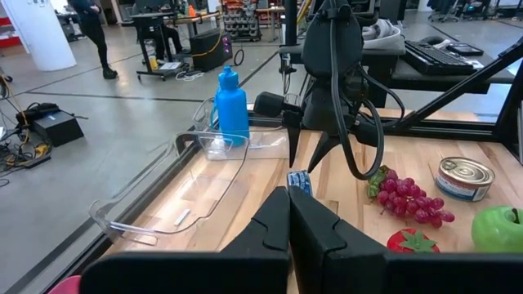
gripper-closest of the red strawberry at (407, 241) and the green apple at (496, 224): red strawberry
